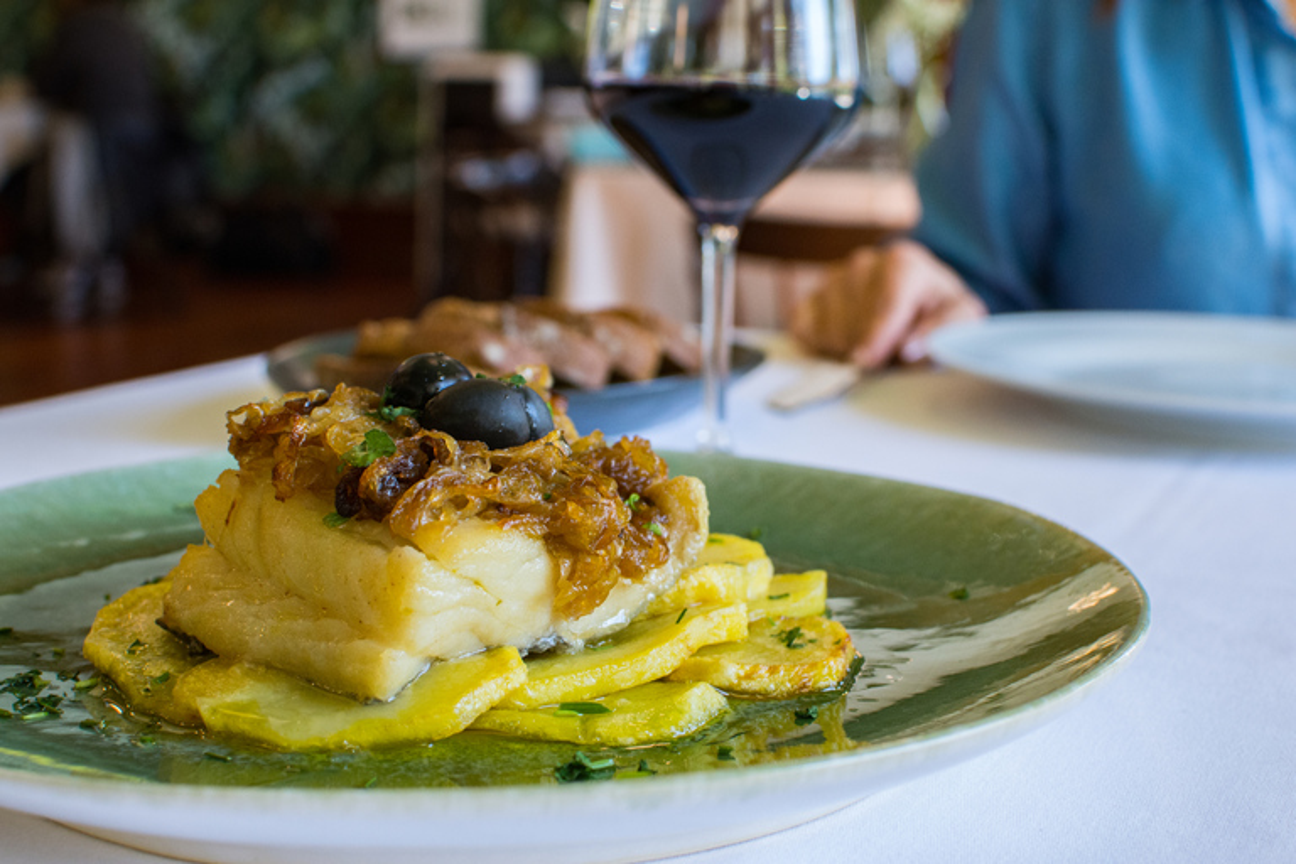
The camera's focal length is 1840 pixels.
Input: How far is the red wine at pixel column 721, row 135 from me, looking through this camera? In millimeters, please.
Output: 565 mm, roughly.
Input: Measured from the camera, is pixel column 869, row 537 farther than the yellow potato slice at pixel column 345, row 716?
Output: yes
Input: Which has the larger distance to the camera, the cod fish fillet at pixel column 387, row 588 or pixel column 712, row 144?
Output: It would be pixel column 712, row 144.
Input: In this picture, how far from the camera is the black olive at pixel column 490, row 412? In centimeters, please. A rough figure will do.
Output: It's 40 cm away.
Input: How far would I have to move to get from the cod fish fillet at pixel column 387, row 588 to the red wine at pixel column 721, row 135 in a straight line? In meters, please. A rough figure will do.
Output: About 0.24 m, straight-line.
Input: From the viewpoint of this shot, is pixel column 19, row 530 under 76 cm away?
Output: yes
